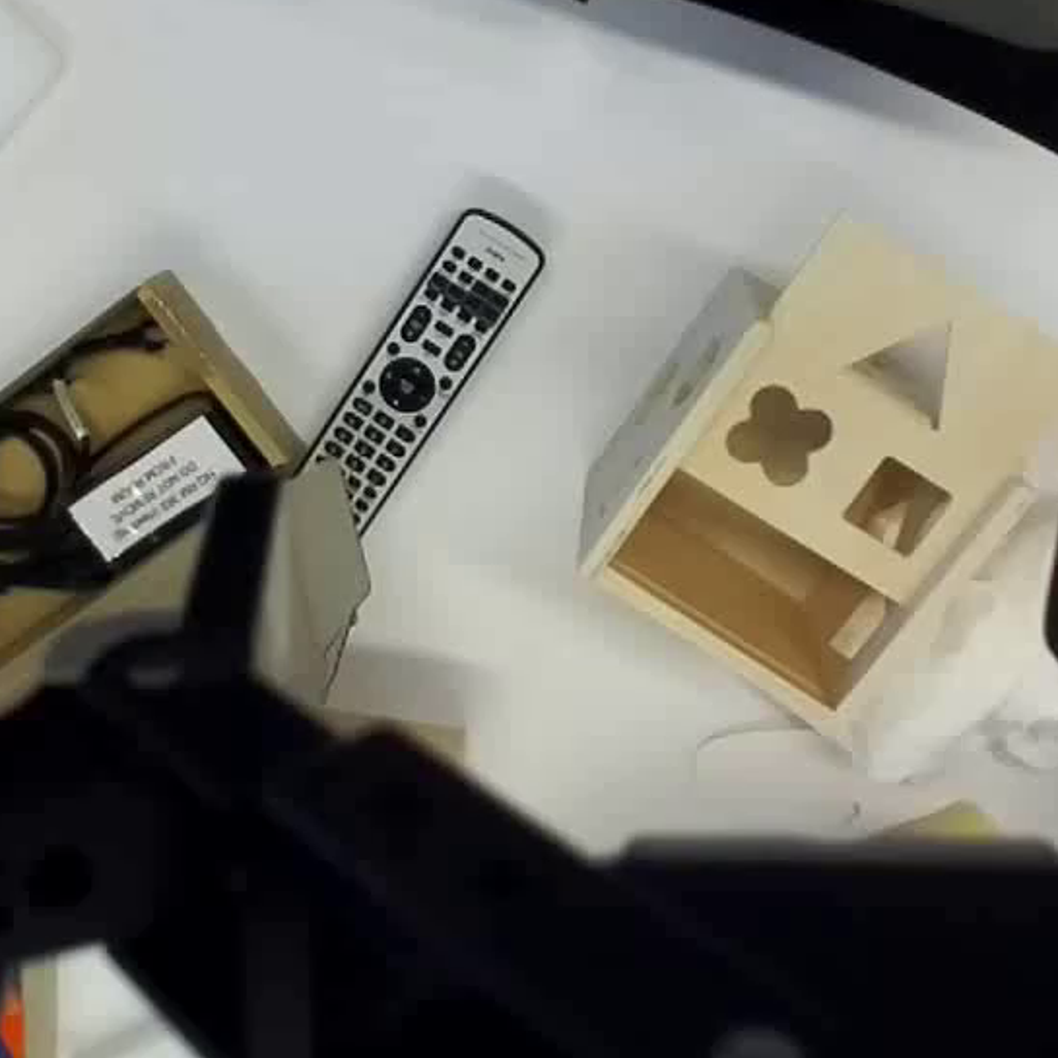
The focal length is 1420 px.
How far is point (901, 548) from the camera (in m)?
0.636
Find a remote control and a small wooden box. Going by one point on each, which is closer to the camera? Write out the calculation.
Remote control: at (426, 360), depth ≈ 75.1 cm
Small wooden box: at (804, 486), depth ≈ 63.0 cm
Compare the depths: 63.0 < 75.1
Answer: small wooden box
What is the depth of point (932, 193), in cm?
72.0
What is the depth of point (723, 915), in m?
0.090
